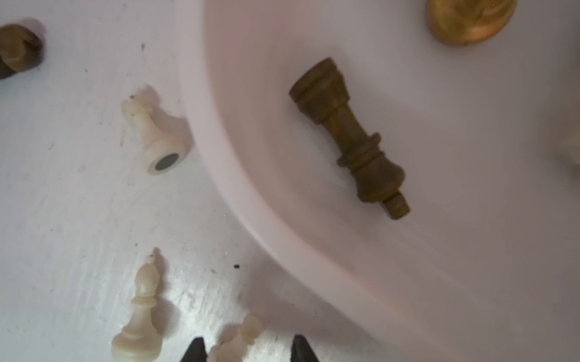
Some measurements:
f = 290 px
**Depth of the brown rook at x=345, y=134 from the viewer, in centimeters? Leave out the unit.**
10.2

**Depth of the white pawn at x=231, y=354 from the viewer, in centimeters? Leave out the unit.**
11.9

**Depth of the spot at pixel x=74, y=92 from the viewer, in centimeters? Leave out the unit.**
11.3

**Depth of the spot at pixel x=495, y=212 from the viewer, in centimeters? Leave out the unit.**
11.6

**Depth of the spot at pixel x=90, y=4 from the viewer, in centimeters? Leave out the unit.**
11.2

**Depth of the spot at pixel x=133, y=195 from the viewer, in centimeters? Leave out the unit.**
11.5

